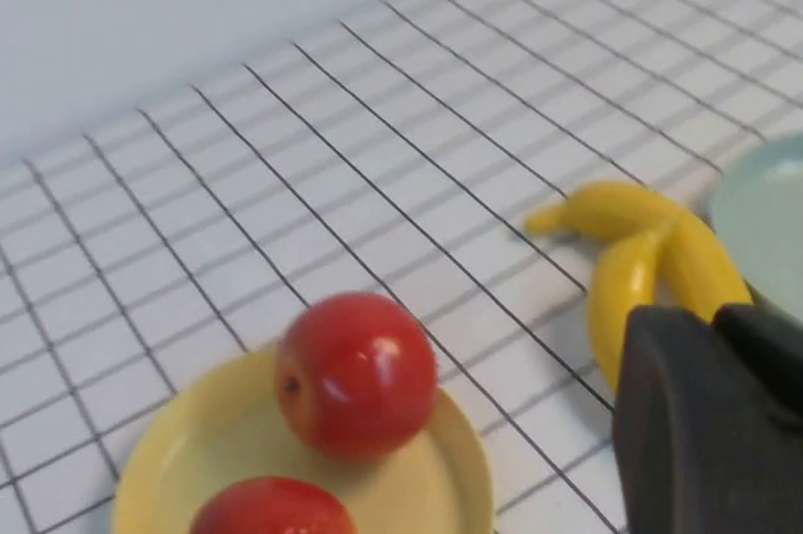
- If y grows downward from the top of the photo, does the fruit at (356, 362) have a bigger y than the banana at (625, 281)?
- yes
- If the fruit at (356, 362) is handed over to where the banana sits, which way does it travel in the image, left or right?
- right
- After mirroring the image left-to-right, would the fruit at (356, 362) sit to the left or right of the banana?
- right
